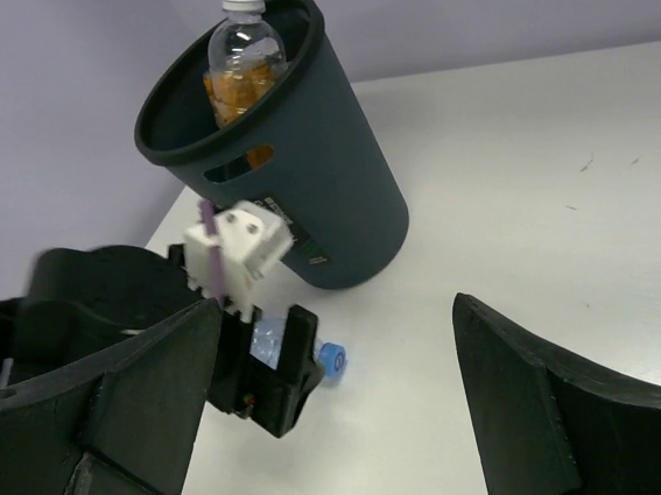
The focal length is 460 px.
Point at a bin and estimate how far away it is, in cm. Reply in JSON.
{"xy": [324, 177], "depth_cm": 39.7}
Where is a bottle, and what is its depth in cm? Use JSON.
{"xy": [245, 49], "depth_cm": 36.0}
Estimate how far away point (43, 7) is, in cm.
64.7
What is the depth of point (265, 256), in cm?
30.0
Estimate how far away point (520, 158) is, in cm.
51.7
